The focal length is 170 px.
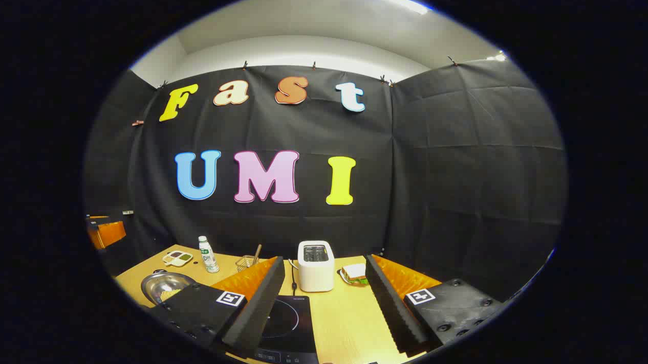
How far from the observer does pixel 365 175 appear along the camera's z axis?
110.8cm

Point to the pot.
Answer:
(165,286)

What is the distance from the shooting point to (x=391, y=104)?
123.8 cm

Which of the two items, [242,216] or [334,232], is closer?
[242,216]

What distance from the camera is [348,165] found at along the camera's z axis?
107.9 cm

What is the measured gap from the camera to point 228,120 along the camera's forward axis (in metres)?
0.881

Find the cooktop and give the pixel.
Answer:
(288, 325)

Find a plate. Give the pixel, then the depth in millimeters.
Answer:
(347, 278), 530 millimeters

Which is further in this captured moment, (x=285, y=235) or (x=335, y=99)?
(x=335, y=99)

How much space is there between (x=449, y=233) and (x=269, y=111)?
1.384 metres

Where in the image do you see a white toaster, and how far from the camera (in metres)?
(316, 266), 0.464 metres

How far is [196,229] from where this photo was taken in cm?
78.9

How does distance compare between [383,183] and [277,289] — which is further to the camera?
[383,183]

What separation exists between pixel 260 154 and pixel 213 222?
1.911ft

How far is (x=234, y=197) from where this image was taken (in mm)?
878

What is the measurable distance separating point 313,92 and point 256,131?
540 millimetres

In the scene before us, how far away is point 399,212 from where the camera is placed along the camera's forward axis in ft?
3.400

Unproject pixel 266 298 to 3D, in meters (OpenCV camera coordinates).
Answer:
(-0.039, 0.089, 0.078)

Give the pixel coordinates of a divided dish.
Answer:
(176, 258)

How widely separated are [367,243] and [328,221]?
35.8 centimetres

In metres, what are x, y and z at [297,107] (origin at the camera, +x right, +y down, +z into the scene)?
(-0.181, -0.582, 1.010)

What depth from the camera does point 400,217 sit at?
3.349ft
